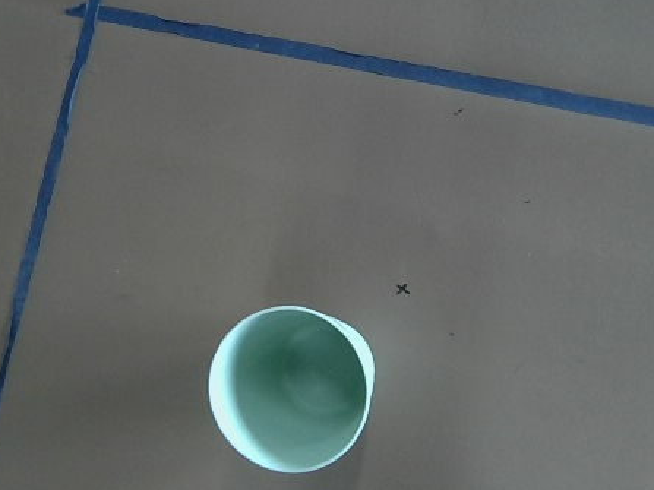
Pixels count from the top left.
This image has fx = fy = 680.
In this image, the depth of the spot at (492, 154) is roughly 38cm.
In the real scene, the spot at (445, 302) and the spot at (69, 240) are separated by 24cm, point to point.
From where the picture was taken, the spot at (445, 302) is about 38cm away.
